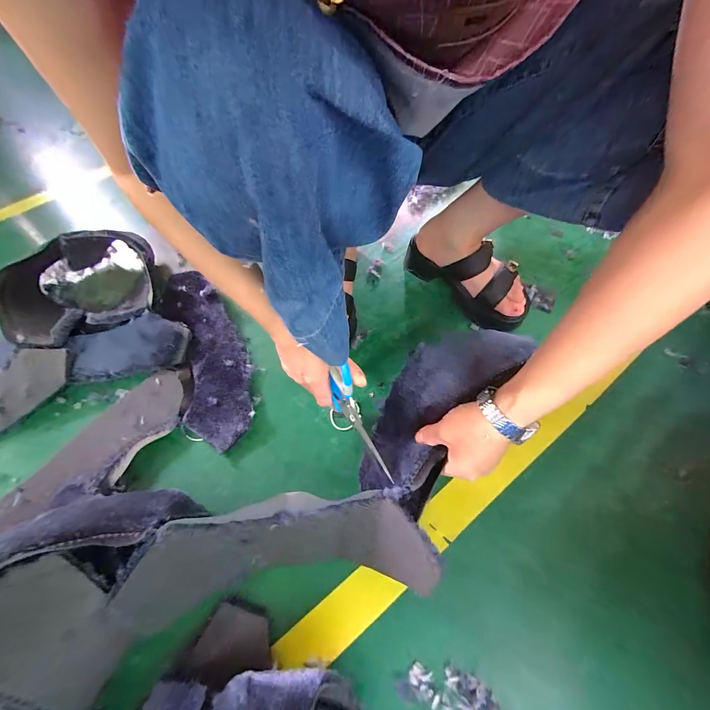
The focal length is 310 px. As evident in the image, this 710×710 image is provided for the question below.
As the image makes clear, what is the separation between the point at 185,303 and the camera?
527mm

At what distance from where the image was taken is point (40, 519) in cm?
32.2

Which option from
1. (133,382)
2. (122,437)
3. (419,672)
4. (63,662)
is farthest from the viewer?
(133,382)

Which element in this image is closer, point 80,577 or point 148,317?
point 80,577

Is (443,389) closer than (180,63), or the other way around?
(180,63)

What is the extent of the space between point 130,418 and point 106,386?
0.07 meters

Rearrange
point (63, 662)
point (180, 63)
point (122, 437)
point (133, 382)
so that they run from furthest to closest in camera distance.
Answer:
point (133, 382) → point (122, 437) → point (63, 662) → point (180, 63)

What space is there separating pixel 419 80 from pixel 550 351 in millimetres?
222

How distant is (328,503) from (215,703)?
182 millimetres

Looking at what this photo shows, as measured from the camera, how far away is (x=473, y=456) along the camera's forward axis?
0.939ft

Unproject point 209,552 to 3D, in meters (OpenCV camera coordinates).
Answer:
(-0.151, 0.206, 0.326)

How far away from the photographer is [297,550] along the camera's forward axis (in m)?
0.35

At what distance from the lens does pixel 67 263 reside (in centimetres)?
60.9

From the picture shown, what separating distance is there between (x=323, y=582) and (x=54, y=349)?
19.46 inches

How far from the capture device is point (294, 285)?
22.9cm

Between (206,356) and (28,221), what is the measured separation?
1.15 m

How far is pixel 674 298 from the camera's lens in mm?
207

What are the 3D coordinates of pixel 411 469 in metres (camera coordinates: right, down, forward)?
(0.059, 0.119, 0.327)

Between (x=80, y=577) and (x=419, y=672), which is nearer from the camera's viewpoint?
(x=80, y=577)

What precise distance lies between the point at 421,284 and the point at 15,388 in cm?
63.4

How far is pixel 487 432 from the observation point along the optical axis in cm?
27.2

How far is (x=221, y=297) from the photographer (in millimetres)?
536

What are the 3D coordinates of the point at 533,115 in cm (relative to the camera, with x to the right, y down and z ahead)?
(16.7, -22.4, 29.4)
